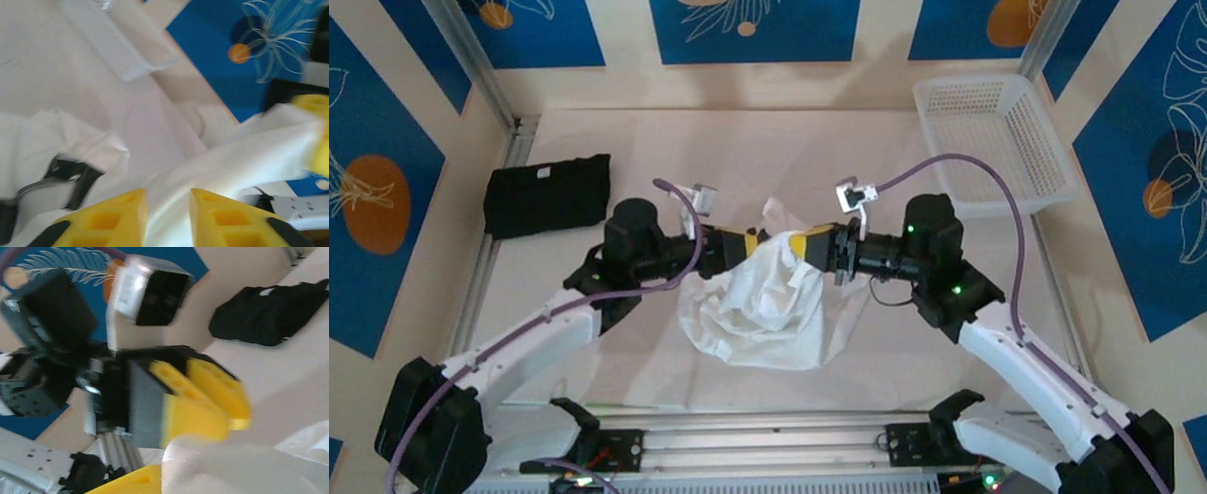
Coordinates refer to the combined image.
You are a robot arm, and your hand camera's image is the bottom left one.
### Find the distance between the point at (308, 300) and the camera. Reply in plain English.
In this image, the depth of the point at (308, 300) is roughly 0.537 m.

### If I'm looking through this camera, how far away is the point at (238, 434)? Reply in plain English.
The distance from the camera to the point at (238, 434) comes out to 0.467 m.

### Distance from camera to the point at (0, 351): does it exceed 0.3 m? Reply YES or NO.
YES.

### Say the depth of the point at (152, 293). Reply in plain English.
The distance between the lens and the point at (152, 293) is 0.185 m.

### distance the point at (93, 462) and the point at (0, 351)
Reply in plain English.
Between the point at (93, 462) and the point at (0, 351), the distance is 0.385 m.

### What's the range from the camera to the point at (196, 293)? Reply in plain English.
The point at (196, 293) has a depth from the camera of 0.760 m.

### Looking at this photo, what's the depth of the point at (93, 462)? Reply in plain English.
In camera coordinates, the point at (93, 462) has a depth of 0.474 m.

